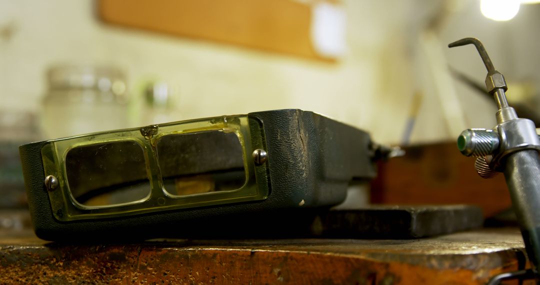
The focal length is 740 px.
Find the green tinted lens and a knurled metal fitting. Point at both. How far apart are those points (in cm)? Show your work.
Green tinted lens: pixel (200, 163), depth ≈ 36.5 cm
Knurled metal fitting: pixel (478, 142), depth ≈ 30.1 cm
Gap across the image ≈ 11.9 cm
Depth gap = 36.5 - 30.1 = 6.4 cm
Distance = sqrt(gap across the image^2 + depth gap^2) = sqrt(11.9^2 + 6.4^2) = 13.5 cm
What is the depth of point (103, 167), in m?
0.358
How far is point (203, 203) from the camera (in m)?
0.333
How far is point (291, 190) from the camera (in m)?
0.324
